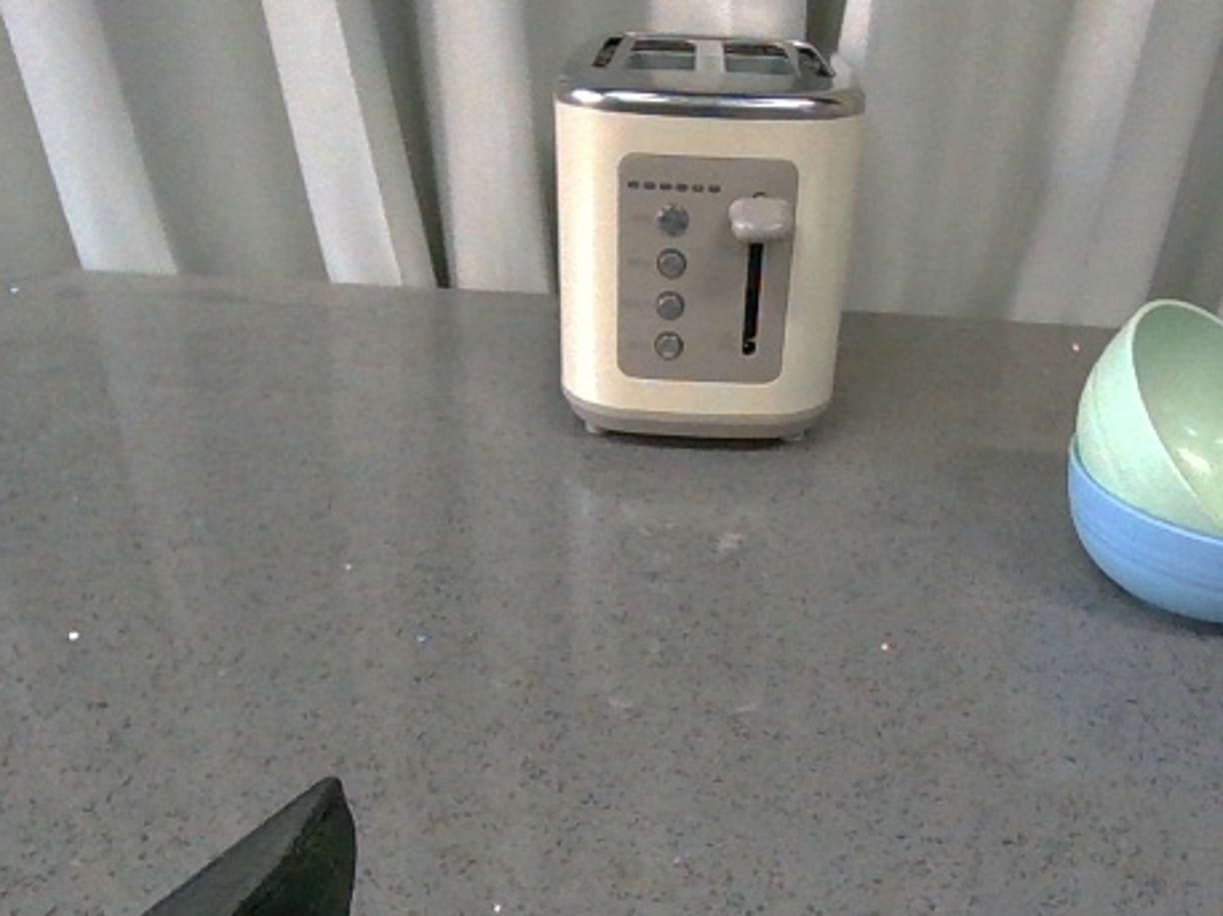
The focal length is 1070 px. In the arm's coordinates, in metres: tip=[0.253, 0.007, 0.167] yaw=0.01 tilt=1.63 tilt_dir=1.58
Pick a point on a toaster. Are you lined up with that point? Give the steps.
Toaster: at (708, 150)
Going straight down, the gripper lands: below the image
Offset right in the image ≈ 0.002 m
Offset up in the image ≈ 0.448 m
Image right, in the arm's axes = (cos(yaw), sin(yaw)) = (cos(0.01), sin(0.01)) = (1.000, 0.010)
Image up, in the arm's axes = (-sin(yaw), cos(yaw)) = (-0.010, 1.000)
Move = offset right × image right + offset up × image up = 0.002 × (1.000, 0.010) + 0.448 × (-0.010, 1.000) = (-0.002, 0.448) m
New position = tip + move = (0.253, 0.007) + (-0.002, 0.448) = (0.251, 0.455) m
Length of the move = √((-0.002)² + 0.448²) = 0.448 m
Lined up (within 0.02 m)? 0.448 ≥ 0.02, so no
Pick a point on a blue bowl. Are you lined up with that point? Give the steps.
Blue bowl: at (1202, 578)
Going straight down, the gripper lands: below the image
Offset right in the image ≈ 0.207 m
Offset up in the image ≈ 0.307 m
Image right, in the arm's axes = (cos(yaw), sin(yaw)) = (cos(0.01), sin(0.01)) = (1.000, 0.010)
Image up, in the arm's axes = (-sin(yaw), cos(yaw)) = (-0.010, 1.000)
Move = offset right × image right + offset up × image up = 0.207 × (1.000, 0.010) + 0.307 × (-0.010, 1.000) = (0.204, 0.309) m
New position = tip + move = (0.253, 0.007) + (0.204, 0.309) = (0.457, 0.316) m
Length of the move = √(0.204² + 0.309²) = 0.370 m
Lined up (within 0.02 m)? 0.370 ≥ 0.02, so no
